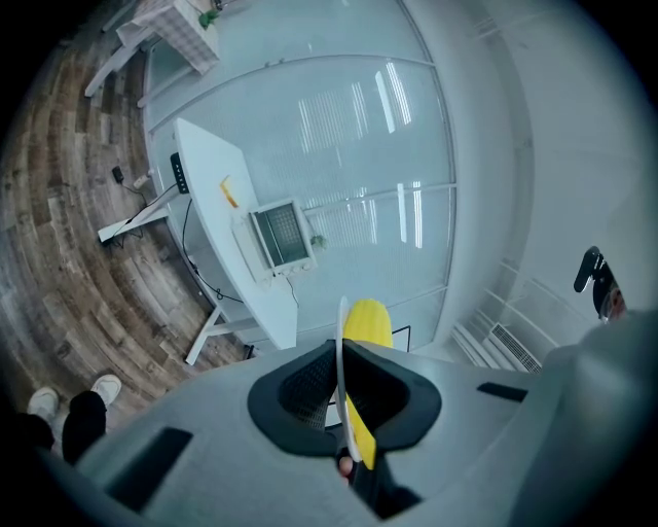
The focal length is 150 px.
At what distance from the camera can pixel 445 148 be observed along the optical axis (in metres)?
0.959

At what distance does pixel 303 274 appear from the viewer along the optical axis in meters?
1.248

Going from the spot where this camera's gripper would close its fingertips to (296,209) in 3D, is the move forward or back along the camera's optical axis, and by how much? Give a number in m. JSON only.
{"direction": "forward", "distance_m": 0.667}

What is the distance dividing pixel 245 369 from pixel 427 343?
2806 millimetres

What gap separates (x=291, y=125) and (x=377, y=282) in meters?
1.408

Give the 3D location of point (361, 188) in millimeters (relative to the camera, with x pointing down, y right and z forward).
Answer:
(-537, 200, 1034)

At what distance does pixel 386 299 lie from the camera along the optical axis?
59.00 inches

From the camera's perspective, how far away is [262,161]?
0.857 meters

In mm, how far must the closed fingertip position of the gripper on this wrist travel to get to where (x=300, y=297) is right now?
1289

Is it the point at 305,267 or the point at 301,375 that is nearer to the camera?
the point at 301,375

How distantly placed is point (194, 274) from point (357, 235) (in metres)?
1.431

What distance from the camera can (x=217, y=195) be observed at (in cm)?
48.7

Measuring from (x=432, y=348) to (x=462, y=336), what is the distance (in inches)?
21.39

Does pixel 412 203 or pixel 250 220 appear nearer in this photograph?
pixel 250 220

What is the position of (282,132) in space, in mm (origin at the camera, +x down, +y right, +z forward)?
(-854, -331, 799)

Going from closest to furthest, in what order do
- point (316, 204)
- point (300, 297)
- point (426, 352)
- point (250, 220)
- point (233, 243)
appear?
point (233, 243), point (250, 220), point (316, 204), point (300, 297), point (426, 352)

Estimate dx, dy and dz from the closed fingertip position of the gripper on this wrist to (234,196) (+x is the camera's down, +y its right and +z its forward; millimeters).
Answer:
(-376, -475, 520)

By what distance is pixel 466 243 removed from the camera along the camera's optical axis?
4.468 feet

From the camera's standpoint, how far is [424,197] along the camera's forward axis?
1.118m

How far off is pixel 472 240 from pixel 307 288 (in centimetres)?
180.8

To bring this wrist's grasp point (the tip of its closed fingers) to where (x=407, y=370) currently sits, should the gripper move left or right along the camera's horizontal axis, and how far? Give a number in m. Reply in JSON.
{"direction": "right", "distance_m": 0.027}

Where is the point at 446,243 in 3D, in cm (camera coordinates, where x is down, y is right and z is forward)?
(-20.5, 112.9, 134.1)

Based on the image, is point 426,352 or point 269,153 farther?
point 426,352

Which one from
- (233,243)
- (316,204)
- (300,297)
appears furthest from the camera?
(300,297)

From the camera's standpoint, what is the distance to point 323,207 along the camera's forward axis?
1.049m

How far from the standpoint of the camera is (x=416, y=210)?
3.809 feet

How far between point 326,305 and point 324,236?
0.652 metres
